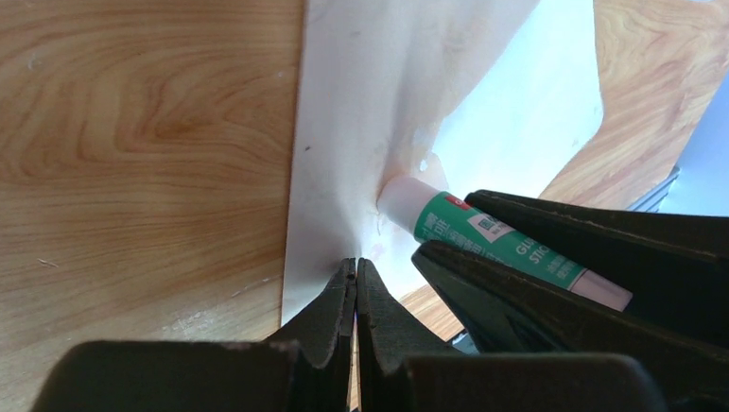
the depth at the surface at [398, 156] (meters)? Return JSON.
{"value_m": 0.144}
Tell me the depth offset from the surface at [166, 16] to the surface at [387, 55]. I need it in meters. Return JSON.
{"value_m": 0.042}
From where the camera stands, is the surface at [699, 145] or the surface at [286, 143] closer? Return JSON.
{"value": "surface at [286, 143]"}
Estimate the distance from the camera to the surface at [668, 263]. I need it in meters. Return JSON.
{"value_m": 0.095}
Camera-to-surface at [274, 104] range (meters)? Return JSON.
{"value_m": 0.101}
